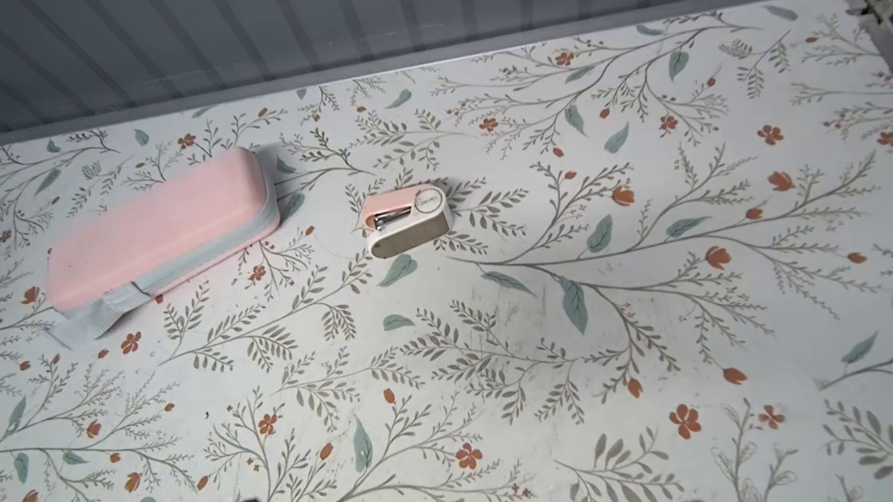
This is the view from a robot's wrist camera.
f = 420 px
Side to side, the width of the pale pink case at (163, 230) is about 72 mm.
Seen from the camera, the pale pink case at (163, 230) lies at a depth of 306 mm.
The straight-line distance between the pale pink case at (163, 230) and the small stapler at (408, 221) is 182 mm.
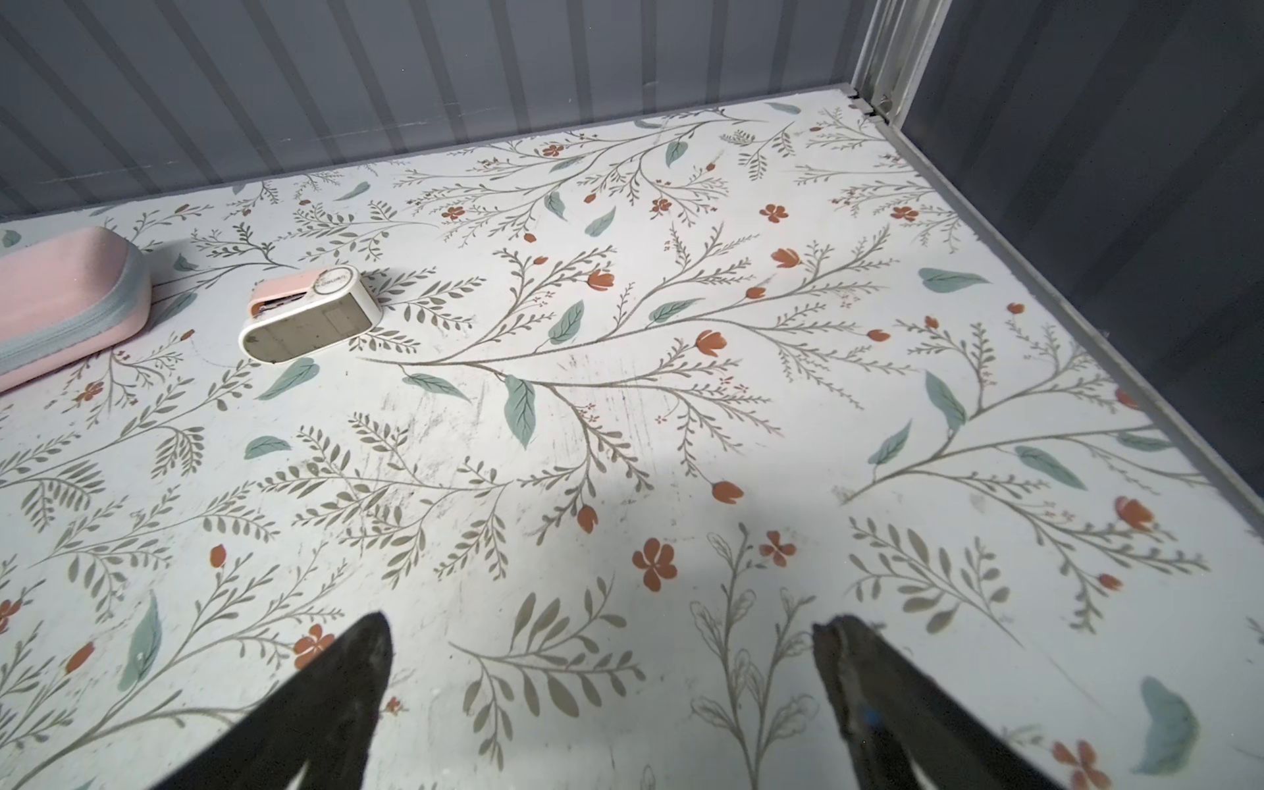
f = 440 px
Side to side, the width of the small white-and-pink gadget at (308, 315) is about 40 mm.
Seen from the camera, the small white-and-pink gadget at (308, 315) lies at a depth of 228 mm.
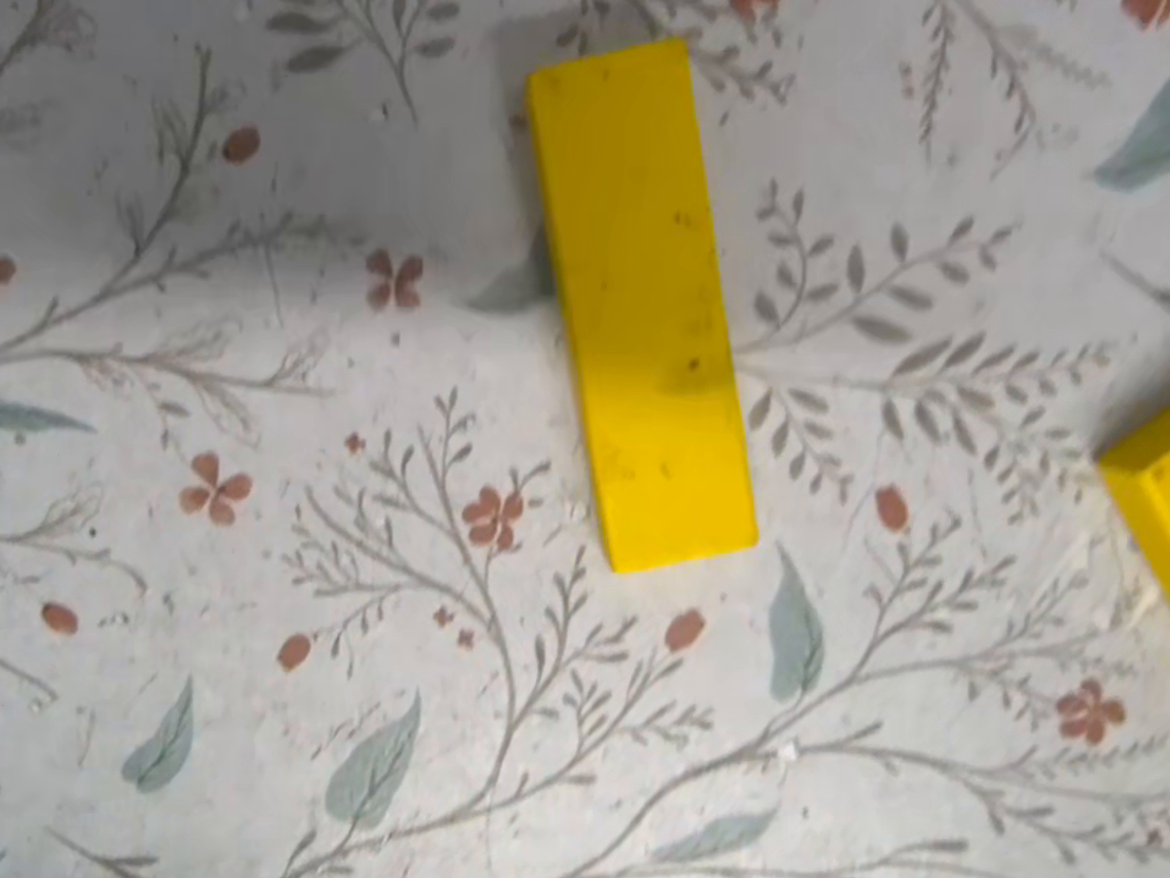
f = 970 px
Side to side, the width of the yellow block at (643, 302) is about 30 mm.
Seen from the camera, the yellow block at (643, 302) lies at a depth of 178 mm.
